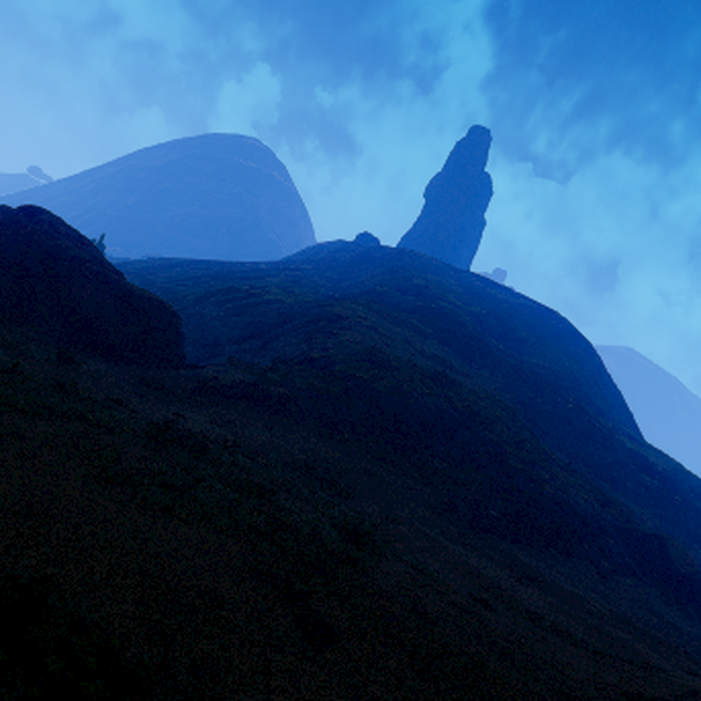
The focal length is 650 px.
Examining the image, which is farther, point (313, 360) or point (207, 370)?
point (313, 360)

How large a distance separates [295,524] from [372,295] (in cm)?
5295

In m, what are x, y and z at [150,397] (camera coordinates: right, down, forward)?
(-6.55, 1.53, 21.04)

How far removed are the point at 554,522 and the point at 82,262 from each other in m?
24.0

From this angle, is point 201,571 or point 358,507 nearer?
point 201,571

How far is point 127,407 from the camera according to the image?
1656 cm

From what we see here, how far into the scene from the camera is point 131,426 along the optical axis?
14.2m

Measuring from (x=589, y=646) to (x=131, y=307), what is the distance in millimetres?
20874

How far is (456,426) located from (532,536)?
6.55m

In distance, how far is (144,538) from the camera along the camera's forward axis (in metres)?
7.55

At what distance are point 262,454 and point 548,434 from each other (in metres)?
38.1

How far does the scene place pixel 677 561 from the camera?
116ft

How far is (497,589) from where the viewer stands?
1592 cm

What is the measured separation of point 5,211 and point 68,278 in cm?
490

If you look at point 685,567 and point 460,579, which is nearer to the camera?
point 460,579

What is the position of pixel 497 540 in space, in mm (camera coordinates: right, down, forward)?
(5807, 7550, 26724)

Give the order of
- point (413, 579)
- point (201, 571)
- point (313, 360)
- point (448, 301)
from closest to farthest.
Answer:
point (201, 571)
point (413, 579)
point (313, 360)
point (448, 301)

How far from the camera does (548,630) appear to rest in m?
13.8

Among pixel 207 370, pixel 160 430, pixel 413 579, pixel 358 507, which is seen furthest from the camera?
pixel 207 370

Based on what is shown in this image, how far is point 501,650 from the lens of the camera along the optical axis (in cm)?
1035

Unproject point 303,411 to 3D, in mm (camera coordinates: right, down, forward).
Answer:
(-2022, 2581, 27669)

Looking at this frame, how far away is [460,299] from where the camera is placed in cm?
7104

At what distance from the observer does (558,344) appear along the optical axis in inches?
2824
